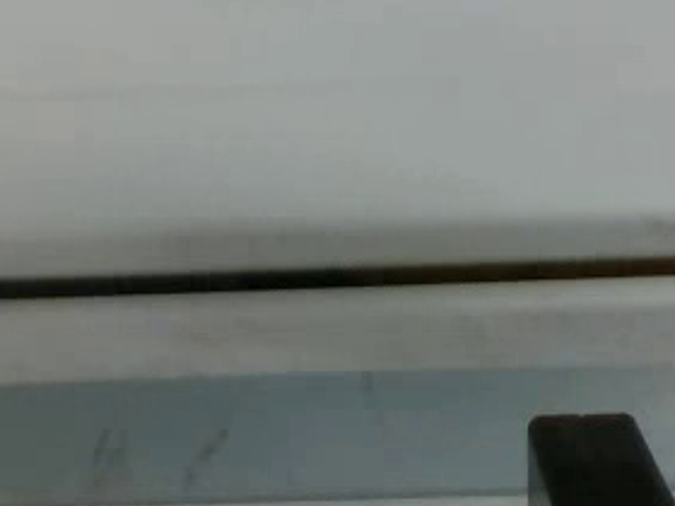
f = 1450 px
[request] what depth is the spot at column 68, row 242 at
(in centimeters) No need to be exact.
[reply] 20 cm
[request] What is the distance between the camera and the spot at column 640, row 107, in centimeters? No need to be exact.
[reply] 19 cm
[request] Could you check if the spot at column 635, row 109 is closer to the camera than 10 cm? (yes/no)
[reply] no
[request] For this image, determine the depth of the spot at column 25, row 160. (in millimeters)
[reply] 199 mm
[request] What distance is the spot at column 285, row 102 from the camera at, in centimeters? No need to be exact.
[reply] 20 cm
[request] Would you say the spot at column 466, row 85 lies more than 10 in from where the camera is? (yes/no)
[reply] no
